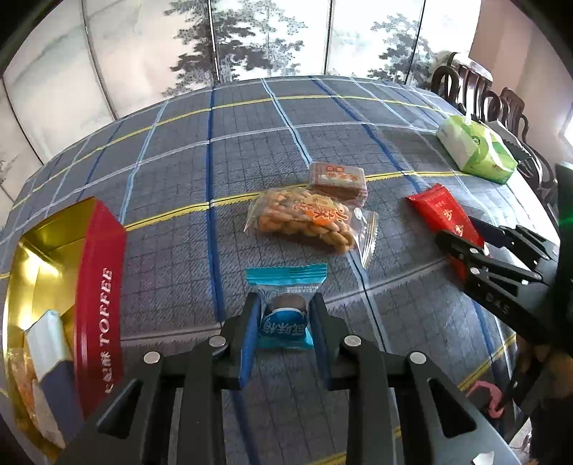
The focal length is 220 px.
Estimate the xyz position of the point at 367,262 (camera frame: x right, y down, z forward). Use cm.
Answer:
(6.0, 1.4, 15.4)

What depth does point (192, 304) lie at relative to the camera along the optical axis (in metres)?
0.143

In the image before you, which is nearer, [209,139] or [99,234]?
[99,234]

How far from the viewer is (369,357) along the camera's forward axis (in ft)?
0.212

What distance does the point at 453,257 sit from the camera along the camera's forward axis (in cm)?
14.7

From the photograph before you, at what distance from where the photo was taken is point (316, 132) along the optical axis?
25.2cm

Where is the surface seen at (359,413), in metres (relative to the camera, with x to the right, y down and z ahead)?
(0.019, 0.045, 0.043)

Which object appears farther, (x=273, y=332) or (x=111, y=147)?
(x=111, y=147)

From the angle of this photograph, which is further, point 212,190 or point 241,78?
point 241,78

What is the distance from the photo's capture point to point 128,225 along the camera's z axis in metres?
0.178

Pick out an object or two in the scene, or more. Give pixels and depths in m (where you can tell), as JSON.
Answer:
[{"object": "open red TOFFEE tin", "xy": [97, 304]}, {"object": "small blue candy packet", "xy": [287, 308], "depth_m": 0.104}, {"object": "small brown wrapped block", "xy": [338, 179], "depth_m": 0.175}]

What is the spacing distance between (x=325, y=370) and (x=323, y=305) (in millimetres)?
38

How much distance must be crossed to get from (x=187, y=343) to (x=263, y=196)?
0.127 metres

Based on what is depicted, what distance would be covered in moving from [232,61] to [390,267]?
2.966 feet

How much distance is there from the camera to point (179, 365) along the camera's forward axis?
6.5 centimetres

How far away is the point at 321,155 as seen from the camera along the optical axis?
22.7cm

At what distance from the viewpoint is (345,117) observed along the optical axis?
0.918 feet

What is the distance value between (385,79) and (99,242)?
131.0 cm
